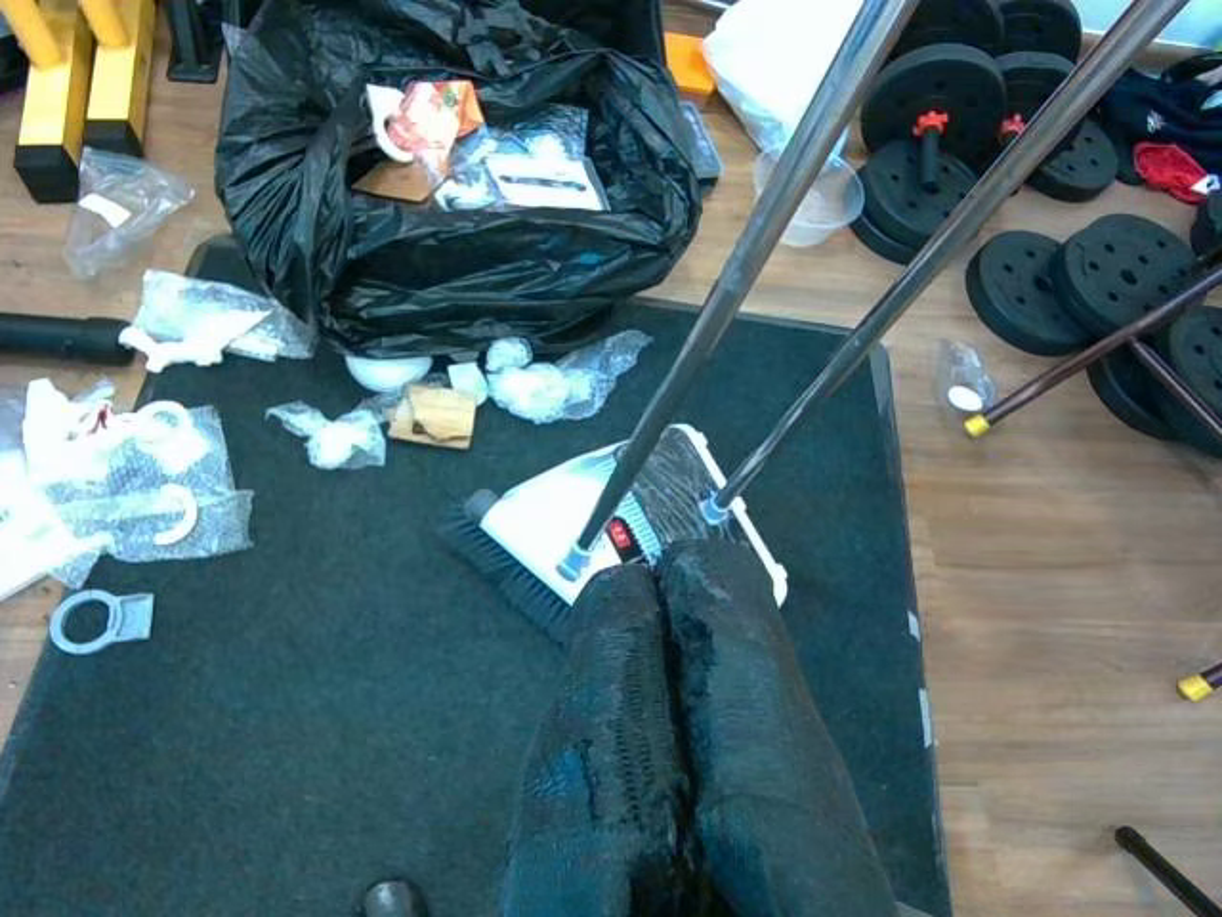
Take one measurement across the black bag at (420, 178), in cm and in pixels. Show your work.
True size: about 49.0 cm
Endpoints: (216, 178), (695, 178)
Size in pixels = 695 - 216 = 479 px
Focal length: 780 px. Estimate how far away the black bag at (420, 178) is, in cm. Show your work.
Distance = focal length * true size / size in pixels = 780 * 49.0 / 479 = 79.8 cm
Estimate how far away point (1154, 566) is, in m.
1.016
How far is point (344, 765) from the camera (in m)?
0.740
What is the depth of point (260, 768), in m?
0.727
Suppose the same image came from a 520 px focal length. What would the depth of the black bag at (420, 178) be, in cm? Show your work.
Distance = focal length * true size / size in pixels = 520 * 49.0 / 479 = 53.2 cm
